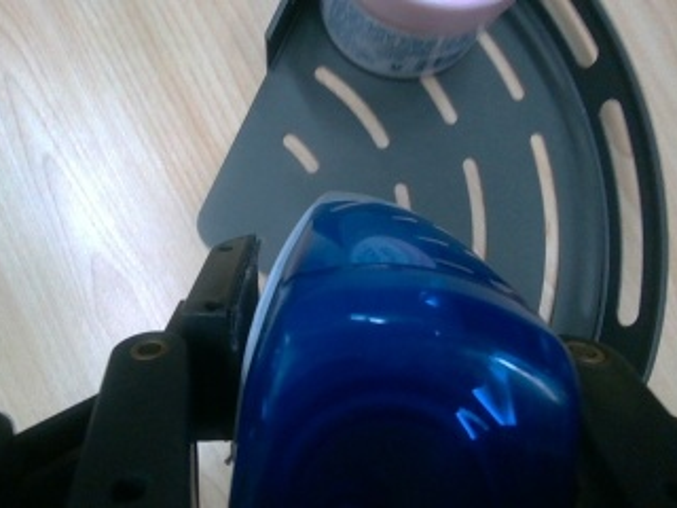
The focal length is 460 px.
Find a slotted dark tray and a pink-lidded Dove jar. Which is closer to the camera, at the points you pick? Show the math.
Slotted dark tray: pixel (517, 130), depth ~ 25.1 cm
Pink-lidded Dove jar: pixel (405, 37), depth ~ 20.5 cm
Depths: 20.5 < 25.1
Closer to the camera: pink-lidded Dove jar
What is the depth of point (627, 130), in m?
0.225
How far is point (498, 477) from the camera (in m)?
0.066
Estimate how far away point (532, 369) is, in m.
0.064
